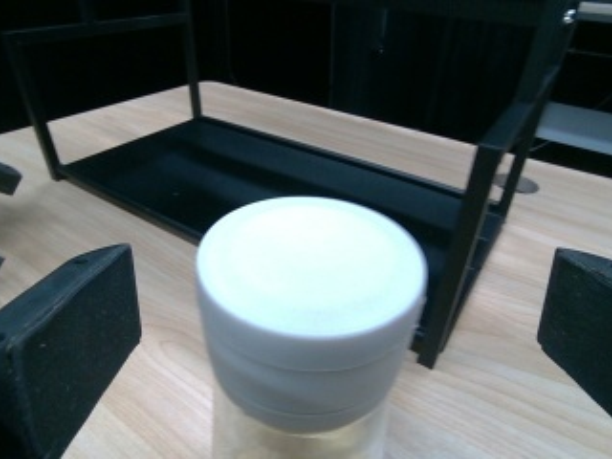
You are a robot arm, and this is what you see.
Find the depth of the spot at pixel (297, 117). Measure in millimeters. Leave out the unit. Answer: 508
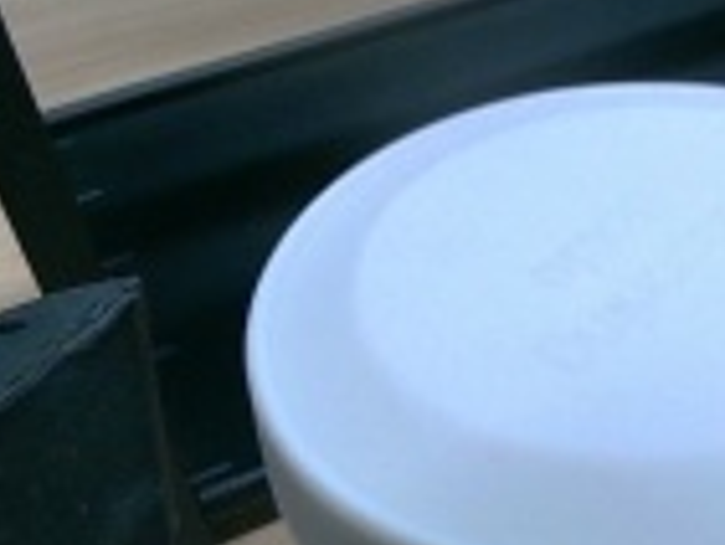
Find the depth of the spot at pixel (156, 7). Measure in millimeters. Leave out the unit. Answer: 436
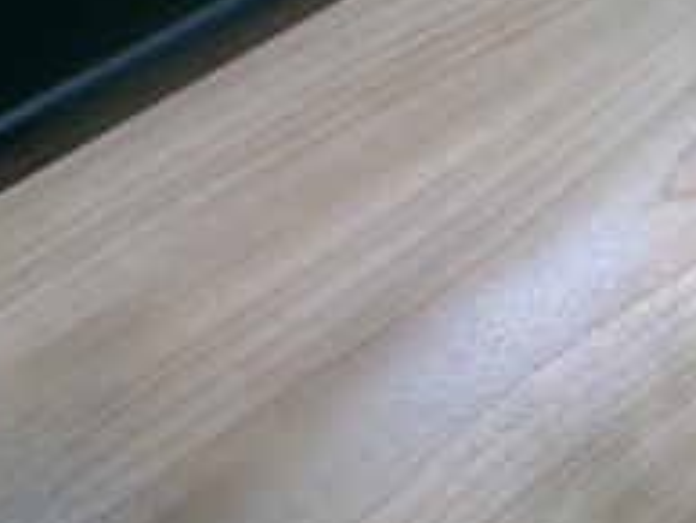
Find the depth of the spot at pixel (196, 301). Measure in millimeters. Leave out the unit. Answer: 189
